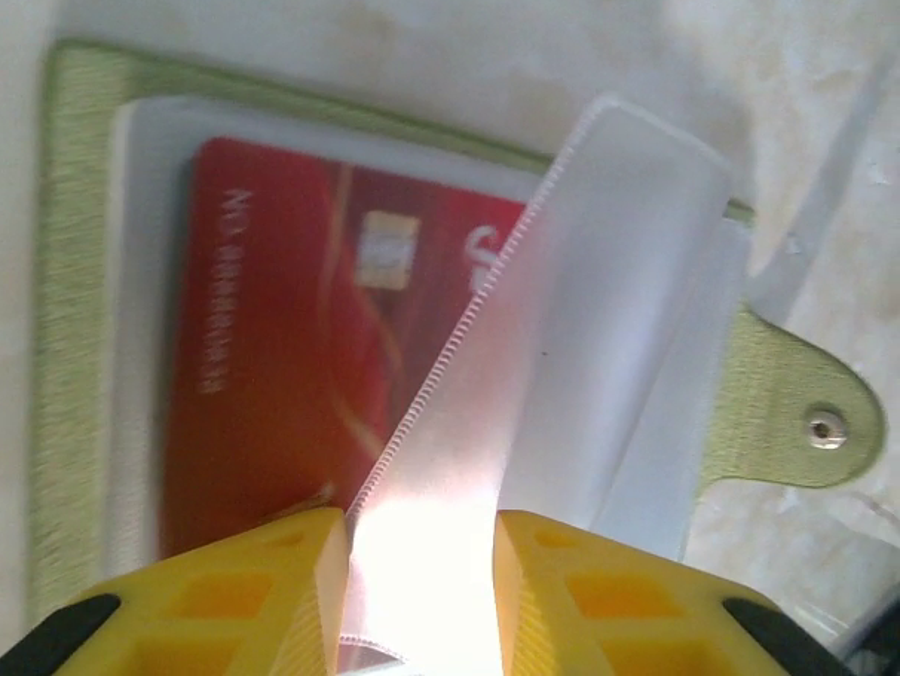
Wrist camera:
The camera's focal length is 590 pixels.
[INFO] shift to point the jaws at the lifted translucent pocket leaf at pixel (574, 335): Right by 3.1cm, up by 1.9cm.
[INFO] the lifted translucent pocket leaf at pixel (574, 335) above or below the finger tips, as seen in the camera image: Above.
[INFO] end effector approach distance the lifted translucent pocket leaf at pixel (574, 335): 3.4cm.
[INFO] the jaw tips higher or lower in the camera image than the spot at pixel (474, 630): Higher.
